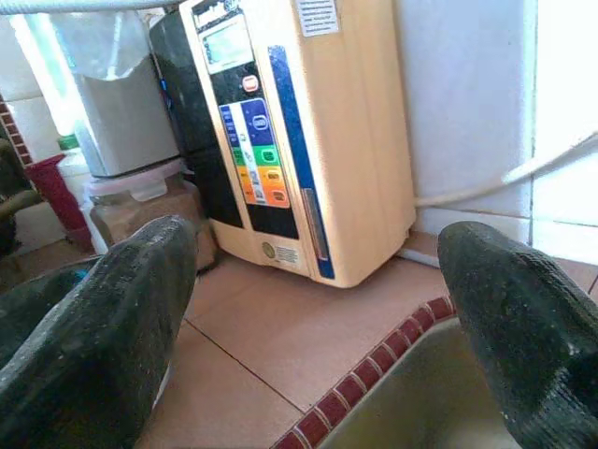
Q: Where along the depth axis is the surface at 248,113, counting from the camera (meters)? Leave out the unit.
A: 0.333
Q: I'd like the distance from the camera to the surface at 258,91. Measure in meters. Leave out the unit.
A: 0.312
Q: How far back from the lens is the surface at 435,17 (meters)? Leave out the unit.
A: 0.348
Q: Find the real distance, not the image one, between the surface at 349,290 and the surface at 222,383. Measure in meters. Leave out the unit.
A: 0.150
Q: Which is closer to where the photo was taken from, the surface at 565,155 or the surface at 297,38?
A: surface at 297,38
Q: How far would I have to move to get from the surface at 297,38 to the surface at 435,17 in a straight line (meters)? Leave out the unit.
A: 0.166
Q: How far is the surface at 349,290 from me, looking through this camera (meters)? Leave out the unit.
A: 0.375
Q: distance the surface at 565,155 and the surface at 258,91
Measure in meters. Leave out the unit.
A: 0.268
